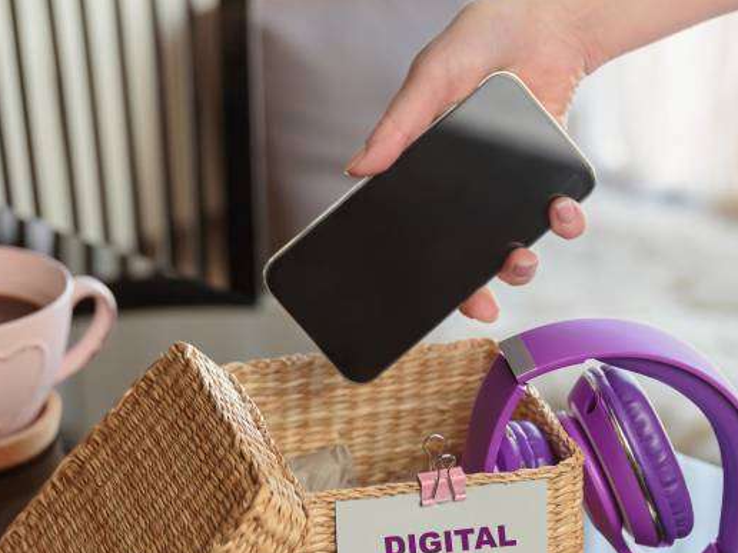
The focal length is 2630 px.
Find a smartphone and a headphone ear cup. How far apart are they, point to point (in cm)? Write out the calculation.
Smartphone: at (429, 226), depth ≈ 114.9 cm
Headphone ear cup: at (650, 449), depth ≈ 107.0 cm
Difference in the image plane ≈ 12.6 cm
Depth difference = 114.9 − 107.0 = 7.9 cm
Distance = √(difference in the image plane² + depth difference²) = √(12.6² + 7.9²) = 14.9 cm
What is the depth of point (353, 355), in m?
1.121
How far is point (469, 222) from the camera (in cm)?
115.2
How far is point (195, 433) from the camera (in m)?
1.055
